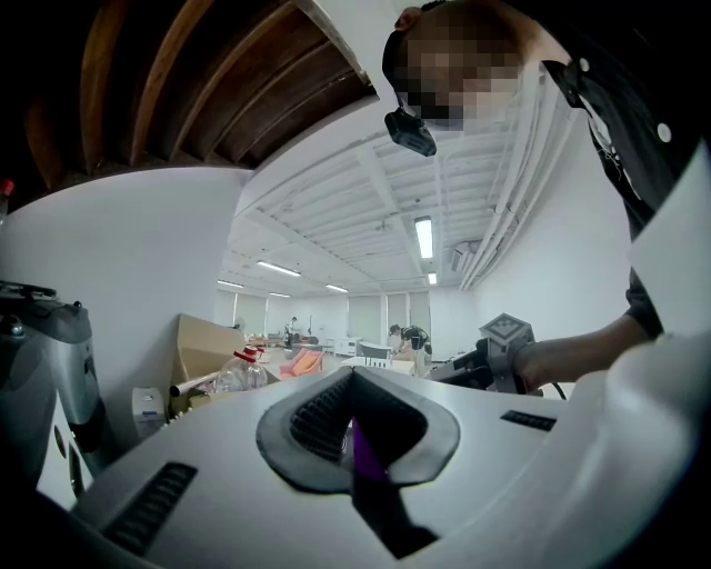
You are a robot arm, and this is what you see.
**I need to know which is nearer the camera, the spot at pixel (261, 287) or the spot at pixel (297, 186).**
the spot at pixel (297, 186)

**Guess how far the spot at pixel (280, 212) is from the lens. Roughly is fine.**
roughly 2.1 meters

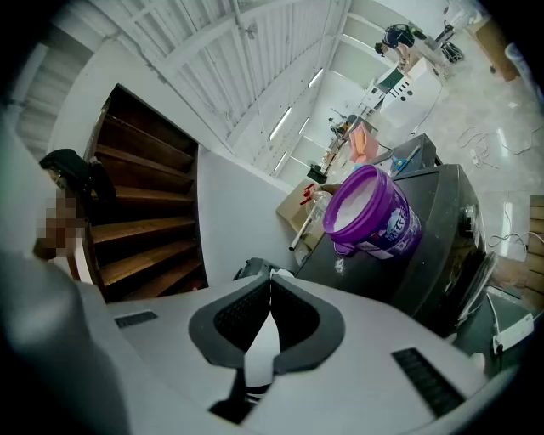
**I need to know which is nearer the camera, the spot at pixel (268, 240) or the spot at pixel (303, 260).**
the spot at pixel (303, 260)

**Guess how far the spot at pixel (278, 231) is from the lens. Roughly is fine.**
roughly 1.6 meters

